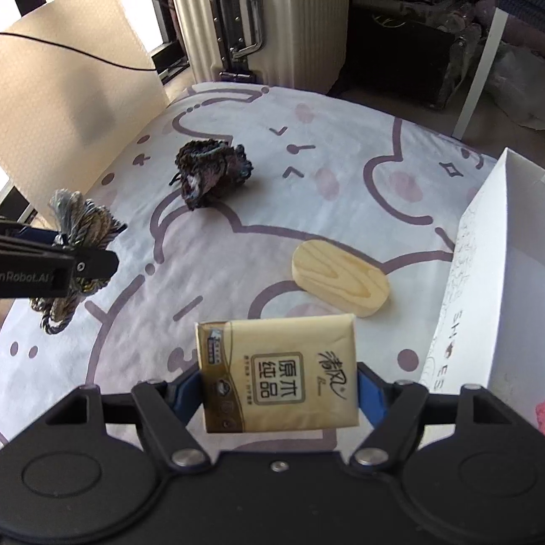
[INFO] camera-nearest of the tan tissue pack and the white box: tan tissue pack
[INFO] the tan tissue pack_width (centimeters): 6.1
